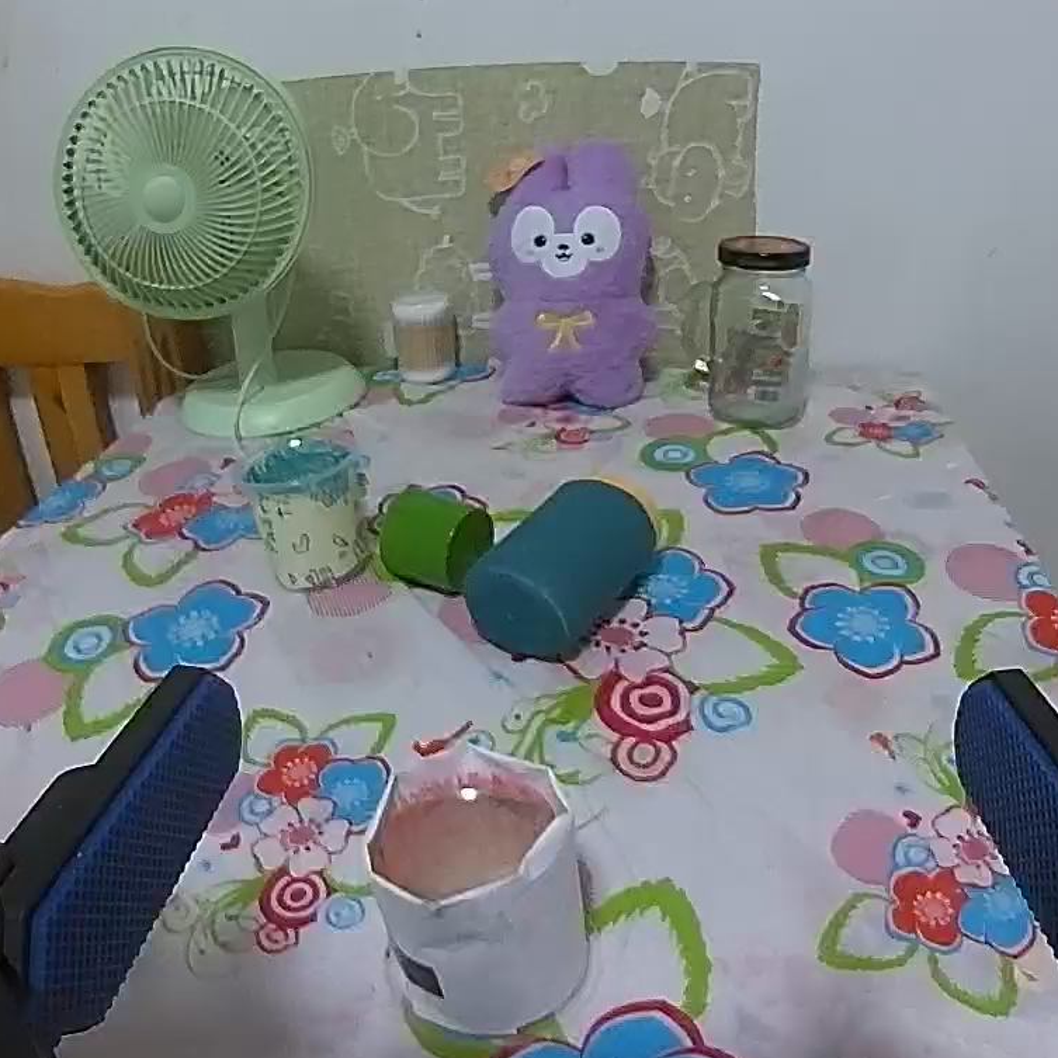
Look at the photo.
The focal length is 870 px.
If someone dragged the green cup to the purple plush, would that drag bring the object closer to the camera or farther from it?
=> Farther
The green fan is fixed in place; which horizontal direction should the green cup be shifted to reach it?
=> Left
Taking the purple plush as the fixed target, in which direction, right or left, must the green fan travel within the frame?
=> Right
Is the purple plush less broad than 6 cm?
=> No
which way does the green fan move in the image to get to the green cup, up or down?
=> Down
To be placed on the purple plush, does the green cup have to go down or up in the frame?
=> Up
